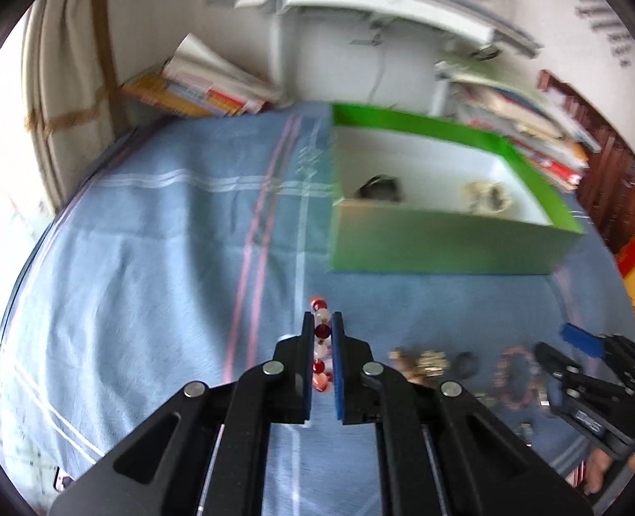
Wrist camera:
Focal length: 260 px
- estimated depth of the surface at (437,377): 15.3 centimetres
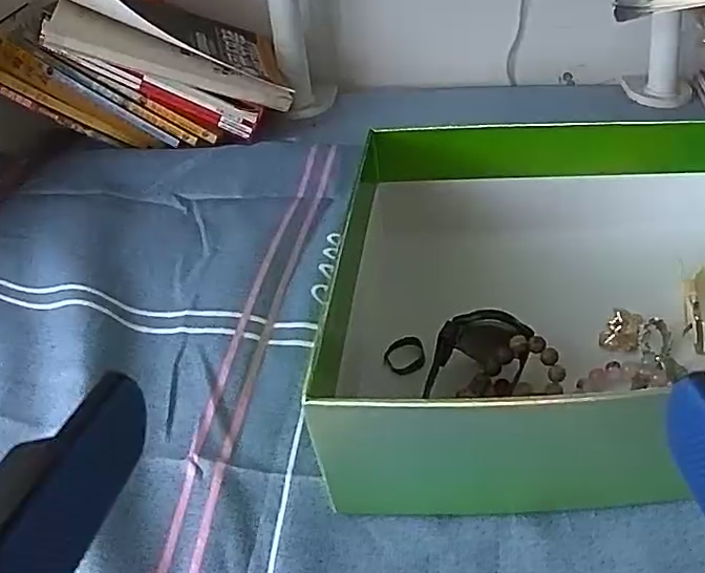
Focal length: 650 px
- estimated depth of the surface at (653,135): 33.9 centimetres
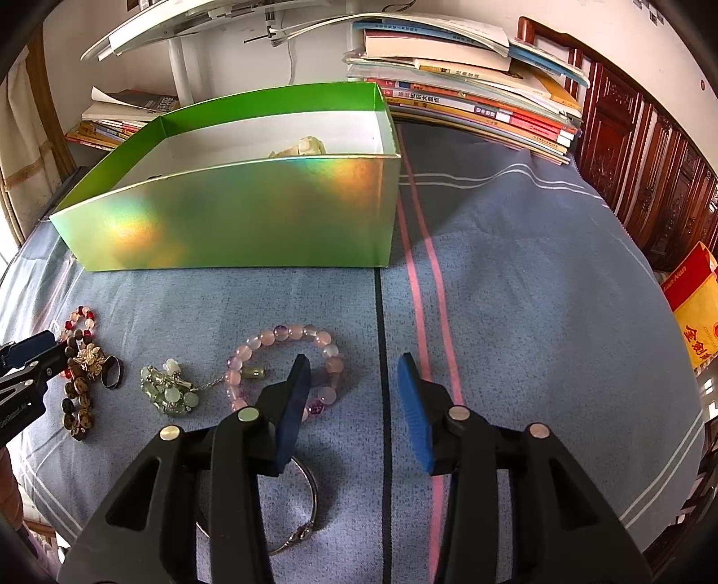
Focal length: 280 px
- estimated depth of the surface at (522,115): 25.6 centimetres
